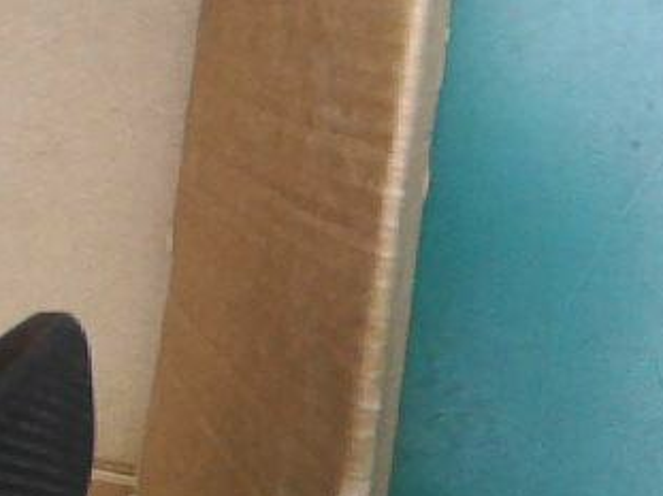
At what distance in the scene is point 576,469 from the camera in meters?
0.255

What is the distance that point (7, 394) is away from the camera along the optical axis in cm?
10.3

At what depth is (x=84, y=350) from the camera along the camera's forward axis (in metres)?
0.123

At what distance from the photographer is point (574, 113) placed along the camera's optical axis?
243 millimetres

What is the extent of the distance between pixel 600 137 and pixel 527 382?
0.061 m

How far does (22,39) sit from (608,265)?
0.496ft

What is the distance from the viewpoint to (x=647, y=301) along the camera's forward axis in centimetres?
24.7

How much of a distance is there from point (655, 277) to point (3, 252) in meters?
0.157

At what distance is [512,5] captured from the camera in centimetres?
24.1

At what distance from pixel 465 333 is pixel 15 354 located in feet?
0.521

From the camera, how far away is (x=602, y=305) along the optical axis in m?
0.248

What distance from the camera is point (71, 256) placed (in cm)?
26.4

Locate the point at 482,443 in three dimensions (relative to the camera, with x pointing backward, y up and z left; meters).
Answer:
(-0.257, -0.046, -0.036)

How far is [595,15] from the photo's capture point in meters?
0.239

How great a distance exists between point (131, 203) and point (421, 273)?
0.237 feet

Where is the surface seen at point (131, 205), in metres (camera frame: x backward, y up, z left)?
(-0.260, 0.011, 0.048)

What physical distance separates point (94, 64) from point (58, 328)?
153mm

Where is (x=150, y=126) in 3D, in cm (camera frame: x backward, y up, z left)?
(-25.7, 2.9, 4.4)
